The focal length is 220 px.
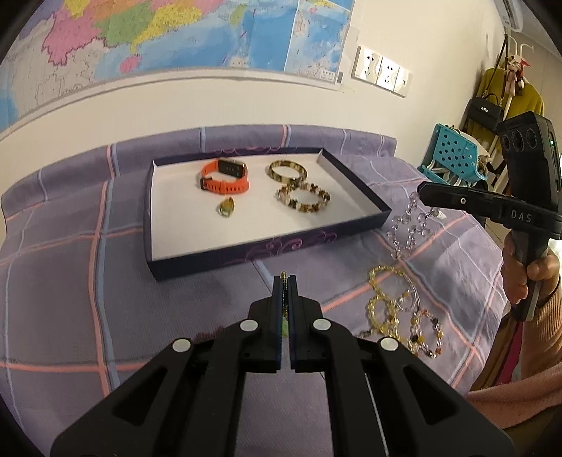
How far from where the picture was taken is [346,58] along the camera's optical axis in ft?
1.171

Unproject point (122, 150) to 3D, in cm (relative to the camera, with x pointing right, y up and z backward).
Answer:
(-26.2, 12.8, -27.2)

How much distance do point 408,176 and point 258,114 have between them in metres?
0.374

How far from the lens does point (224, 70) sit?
0.289 metres

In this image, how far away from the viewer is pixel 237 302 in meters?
0.178

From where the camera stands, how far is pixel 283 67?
32.7cm

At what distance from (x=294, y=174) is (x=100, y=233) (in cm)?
29.5

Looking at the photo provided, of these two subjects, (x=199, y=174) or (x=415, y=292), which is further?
(x=199, y=174)

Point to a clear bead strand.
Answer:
(410, 225)

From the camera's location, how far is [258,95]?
0.352 m

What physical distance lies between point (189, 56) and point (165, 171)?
0.196 m

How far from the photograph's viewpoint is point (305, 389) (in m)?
0.130

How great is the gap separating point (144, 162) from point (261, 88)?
0.250m

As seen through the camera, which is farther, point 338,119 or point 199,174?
point 338,119

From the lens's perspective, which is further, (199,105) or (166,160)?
(199,105)

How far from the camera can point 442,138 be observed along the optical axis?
2.247ft

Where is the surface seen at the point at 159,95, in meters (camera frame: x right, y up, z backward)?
(-0.199, 0.218, -0.266)

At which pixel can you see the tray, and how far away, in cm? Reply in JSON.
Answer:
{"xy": [266, 243], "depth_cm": 20.0}

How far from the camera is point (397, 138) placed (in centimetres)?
62.0
